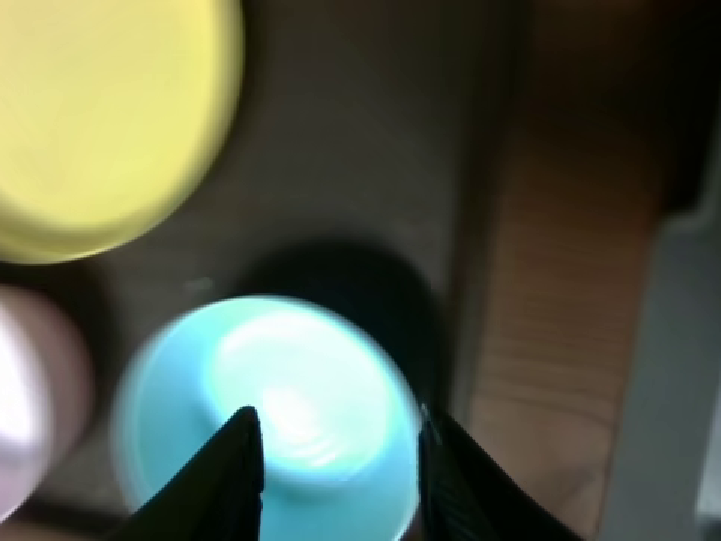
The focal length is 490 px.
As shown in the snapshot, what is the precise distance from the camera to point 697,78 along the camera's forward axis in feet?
0.656

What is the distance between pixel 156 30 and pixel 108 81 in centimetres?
3.4

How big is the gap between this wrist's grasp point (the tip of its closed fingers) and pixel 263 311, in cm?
10.6

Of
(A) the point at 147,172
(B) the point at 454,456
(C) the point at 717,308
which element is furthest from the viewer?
(A) the point at 147,172

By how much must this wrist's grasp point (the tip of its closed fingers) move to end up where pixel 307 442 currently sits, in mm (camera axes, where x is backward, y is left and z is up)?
(-135, 19, -47)

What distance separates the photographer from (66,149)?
233mm

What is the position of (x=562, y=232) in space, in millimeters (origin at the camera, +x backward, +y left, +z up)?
(-211, -85, 16)

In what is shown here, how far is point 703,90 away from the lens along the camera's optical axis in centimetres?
20.0

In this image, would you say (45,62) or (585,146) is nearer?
(585,146)

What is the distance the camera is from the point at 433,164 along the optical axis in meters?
0.213

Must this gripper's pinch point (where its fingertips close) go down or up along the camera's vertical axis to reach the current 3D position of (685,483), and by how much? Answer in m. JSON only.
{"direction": "down", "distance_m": 0.036}

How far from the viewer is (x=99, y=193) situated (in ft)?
0.762

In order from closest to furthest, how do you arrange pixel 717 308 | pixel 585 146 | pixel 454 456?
pixel 454 456, pixel 717 308, pixel 585 146

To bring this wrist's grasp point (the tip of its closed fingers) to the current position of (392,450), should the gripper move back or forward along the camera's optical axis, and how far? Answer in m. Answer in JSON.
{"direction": "forward", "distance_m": 0.123}

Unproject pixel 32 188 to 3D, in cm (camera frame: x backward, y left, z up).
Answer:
(-23.7, 16.7, 4.2)

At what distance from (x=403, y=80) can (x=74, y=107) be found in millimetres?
161

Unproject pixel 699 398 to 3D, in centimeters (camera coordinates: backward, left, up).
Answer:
(-16.7, -11.2, -4.2)

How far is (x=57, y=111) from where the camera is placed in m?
0.232

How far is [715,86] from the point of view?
199mm

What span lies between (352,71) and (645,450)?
195mm

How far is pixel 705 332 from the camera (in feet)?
0.553

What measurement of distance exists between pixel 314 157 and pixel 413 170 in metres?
0.045

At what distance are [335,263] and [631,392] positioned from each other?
138 millimetres

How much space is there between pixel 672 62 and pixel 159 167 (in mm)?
224

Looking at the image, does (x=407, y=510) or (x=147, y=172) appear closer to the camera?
(x=407, y=510)

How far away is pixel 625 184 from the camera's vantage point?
0.206 m

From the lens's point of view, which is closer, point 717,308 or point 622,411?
point 717,308
